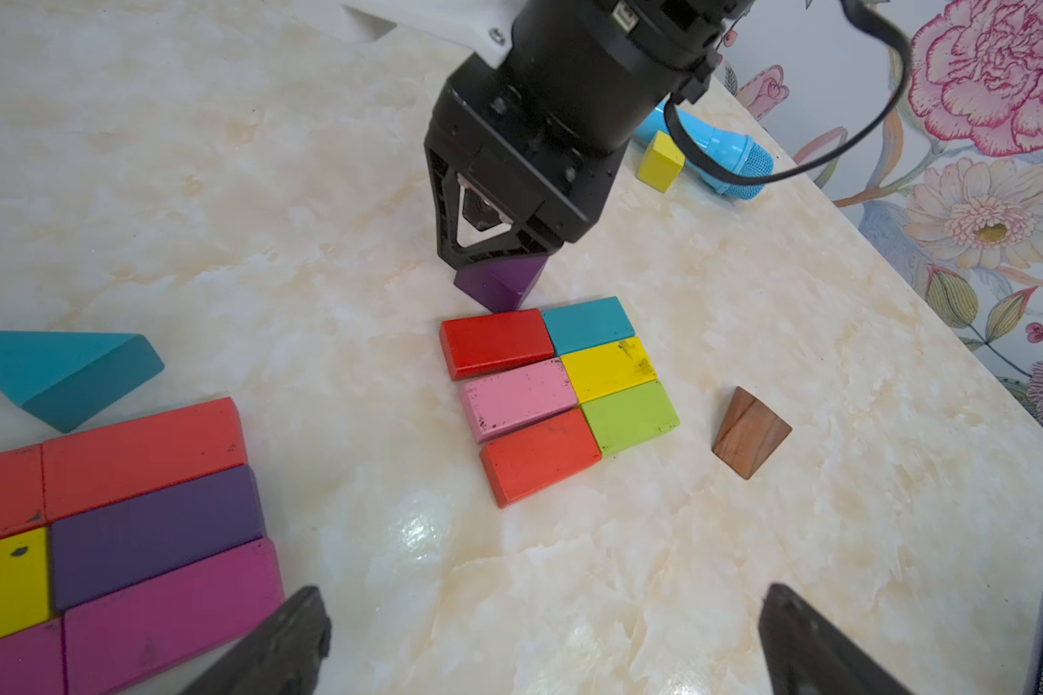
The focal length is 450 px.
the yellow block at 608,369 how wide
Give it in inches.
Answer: 1.1 in.
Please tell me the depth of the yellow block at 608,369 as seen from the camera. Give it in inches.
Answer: 10.6 in.
